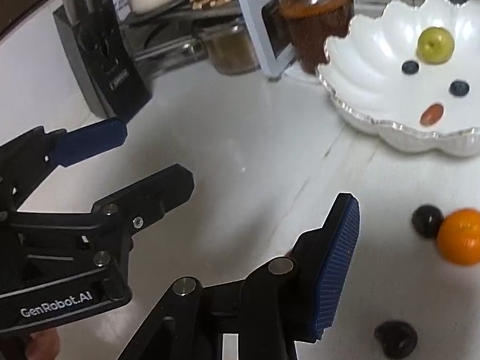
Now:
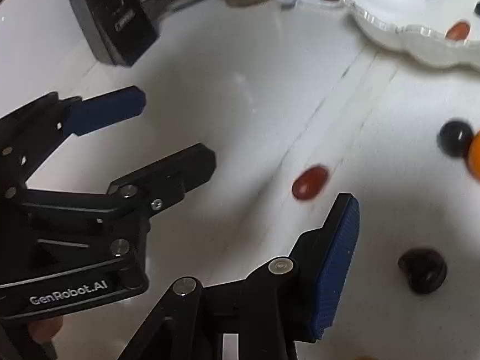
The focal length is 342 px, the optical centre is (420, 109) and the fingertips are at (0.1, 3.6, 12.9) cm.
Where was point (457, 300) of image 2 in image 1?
out of view
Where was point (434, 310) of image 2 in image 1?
out of view
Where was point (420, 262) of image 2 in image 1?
[394, 332]
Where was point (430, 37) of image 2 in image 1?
[401, 130]
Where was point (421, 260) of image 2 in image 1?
[394, 330]
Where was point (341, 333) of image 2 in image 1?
out of view
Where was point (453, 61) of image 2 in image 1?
[425, 148]
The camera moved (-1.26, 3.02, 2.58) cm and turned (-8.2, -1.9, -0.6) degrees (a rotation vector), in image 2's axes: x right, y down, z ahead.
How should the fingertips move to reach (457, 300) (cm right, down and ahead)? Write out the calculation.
Same point in image 1: out of view, so can't triangulate
Estimated depth ≈ 17.9 cm
Right of the camera ≈ 2.1 cm
Down from the camera ≈ 11.3 cm
From the fingertips = (right, down, depth) − fingertips = (2.1, 11.3, 17.9) − (0.1, 3.6, 12.9) = (2.0, 7.7, 5.0) cm
Between the fingers? no
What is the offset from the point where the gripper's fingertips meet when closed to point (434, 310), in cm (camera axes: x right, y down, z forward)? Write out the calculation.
Same point in image 1: out of view, so can't triangulate
Estimated depth ≈ 17.6 cm
Right of the camera ≈ 0.8 cm
Down from the camera ≈ 11.8 cm
From the fingertips = (right, down, depth) − fingertips = (0.8, 11.8, 17.6) − (0.1, 3.6, 12.9) = (0.7, 8.2, 4.7) cm
Between the fingers? no
